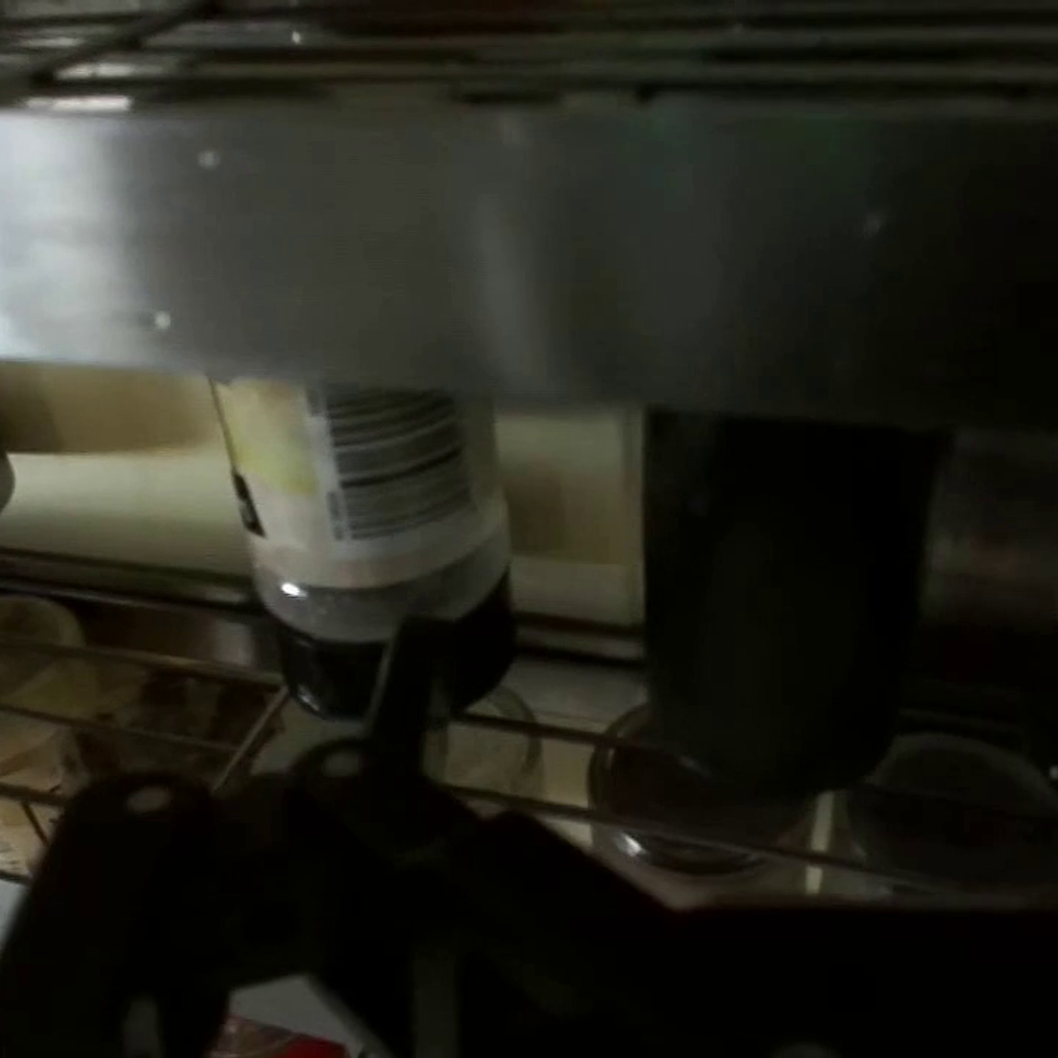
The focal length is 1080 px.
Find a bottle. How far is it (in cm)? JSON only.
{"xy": [363, 465], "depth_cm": 15.6}
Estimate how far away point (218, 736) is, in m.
0.219
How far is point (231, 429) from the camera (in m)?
0.158
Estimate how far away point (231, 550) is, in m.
0.247
